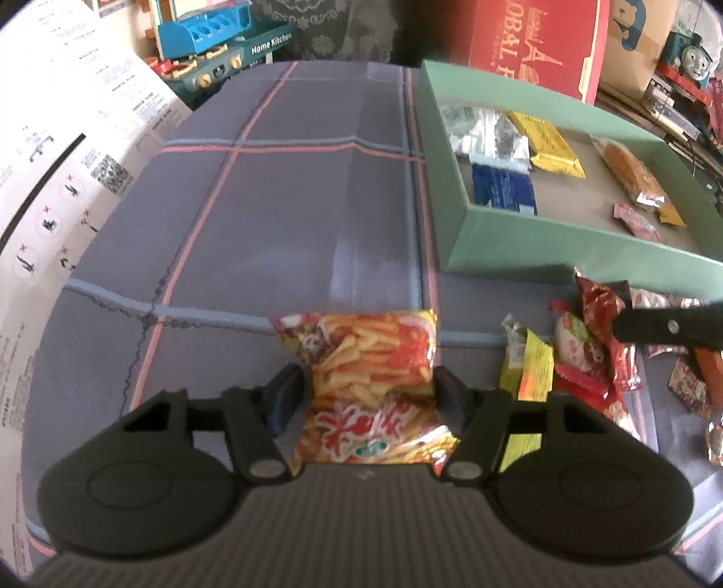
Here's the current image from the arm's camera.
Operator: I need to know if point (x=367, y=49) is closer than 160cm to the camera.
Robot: Yes
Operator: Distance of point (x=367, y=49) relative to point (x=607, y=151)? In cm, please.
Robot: Around 75.6cm
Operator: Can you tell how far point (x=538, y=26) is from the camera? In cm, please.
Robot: Around 45.1cm
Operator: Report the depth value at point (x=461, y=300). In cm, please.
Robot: Around 19.8cm
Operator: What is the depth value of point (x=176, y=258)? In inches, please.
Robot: Around 7.9in
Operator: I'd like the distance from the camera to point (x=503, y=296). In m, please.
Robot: Around 0.201m
